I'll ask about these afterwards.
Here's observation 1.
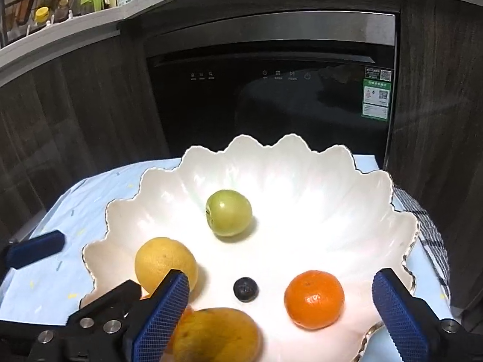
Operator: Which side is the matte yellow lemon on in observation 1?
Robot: left
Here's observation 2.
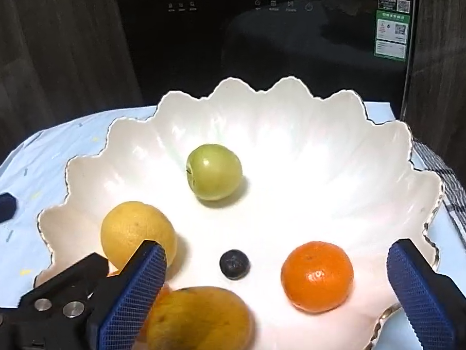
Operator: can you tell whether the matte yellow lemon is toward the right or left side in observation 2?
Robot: left
